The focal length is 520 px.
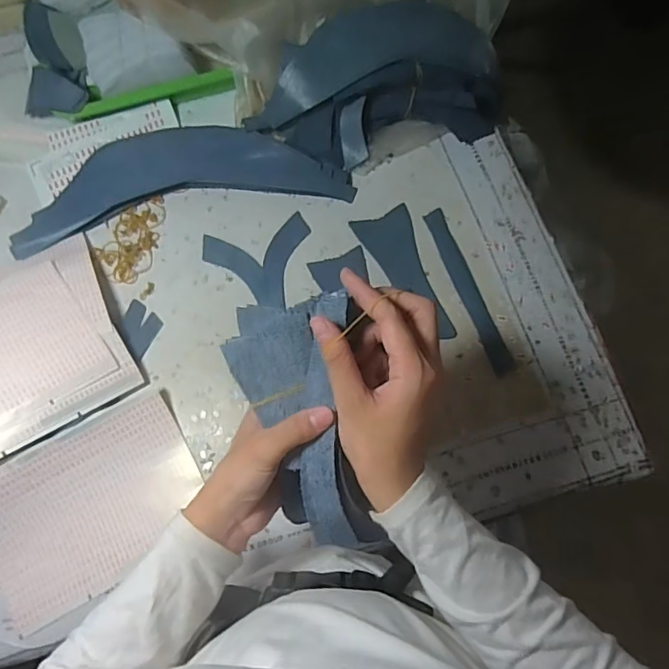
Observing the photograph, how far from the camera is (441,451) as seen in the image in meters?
0.504

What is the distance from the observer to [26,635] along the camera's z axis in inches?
17.66

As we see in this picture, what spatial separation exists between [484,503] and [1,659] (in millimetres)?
455

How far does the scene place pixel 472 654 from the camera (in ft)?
1.091

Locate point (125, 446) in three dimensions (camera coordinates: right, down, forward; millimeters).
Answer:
(-200, 107, 489)

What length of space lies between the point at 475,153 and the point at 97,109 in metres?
0.434

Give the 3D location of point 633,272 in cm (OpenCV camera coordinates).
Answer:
(90.6, -18.9, 163.8)

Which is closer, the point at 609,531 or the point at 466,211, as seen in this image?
the point at 466,211

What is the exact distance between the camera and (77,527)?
18.70 inches

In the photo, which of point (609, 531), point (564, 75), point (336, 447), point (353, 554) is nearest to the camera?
point (336, 447)

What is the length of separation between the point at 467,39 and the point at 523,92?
1.470 metres

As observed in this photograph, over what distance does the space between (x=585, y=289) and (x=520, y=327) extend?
2.589ft

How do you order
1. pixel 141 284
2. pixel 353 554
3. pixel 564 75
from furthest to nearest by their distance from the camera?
pixel 564 75, pixel 141 284, pixel 353 554

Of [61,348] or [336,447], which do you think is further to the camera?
[61,348]

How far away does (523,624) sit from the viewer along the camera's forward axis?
1.003 ft

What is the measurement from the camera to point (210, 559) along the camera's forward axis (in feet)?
1.099

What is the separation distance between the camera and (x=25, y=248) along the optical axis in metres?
0.561

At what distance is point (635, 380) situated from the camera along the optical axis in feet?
5.125

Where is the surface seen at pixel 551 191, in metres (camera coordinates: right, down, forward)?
(0.717, -0.475, 1.781)

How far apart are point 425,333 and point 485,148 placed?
1.228ft

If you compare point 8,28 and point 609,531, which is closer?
point 8,28

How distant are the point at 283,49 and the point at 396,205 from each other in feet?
0.668

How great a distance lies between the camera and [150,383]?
517mm
